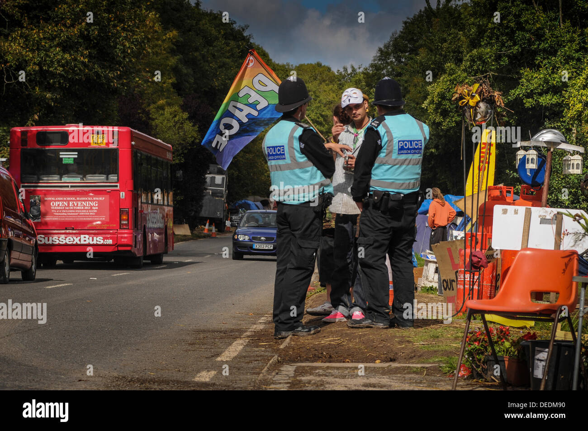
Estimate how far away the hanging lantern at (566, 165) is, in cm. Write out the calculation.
Edge pixels: (568, 154), (567, 174)
Actual size ≈ 36.0 cm
Size in the image = sqrt((568 - 567)^2 + (174 - 154)^2) = 20 px
Focal length ≈ 820 px
Distance from the camera = focal length * actual size / size in the image = 820 * 36.0 / 20 = 1476.0 cm
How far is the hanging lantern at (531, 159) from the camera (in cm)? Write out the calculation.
Edge pixels: (531, 148), (531, 169)
Actual size ≈ 31.3 cm
Size in the image = 169 - 148 = 21 px
Distance from the camera = focal length * actual size / size in the image = 820 * 31.3 / 21 = 1222.2 cm
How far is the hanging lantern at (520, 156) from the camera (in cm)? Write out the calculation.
Edge pixels: (526, 151), (515, 165)
Actual size ≈ 28.4 cm
Size in the image = sqrt((526 - 515)^2 + (165 - 151)^2) = 18 px
Distance from the camera = focal length * actual size / size in the image = 820 * 28.4 / 18 = 1293.8 cm
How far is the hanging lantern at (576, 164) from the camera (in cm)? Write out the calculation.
Edge pixels: (576, 154), (576, 174)
Actual size ≈ 35.8 cm
Size in the image = 174 - 154 = 20 px
Distance from the camera = focal length * actual size / size in the image = 820 * 35.8 / 20 = 1467.8 cm
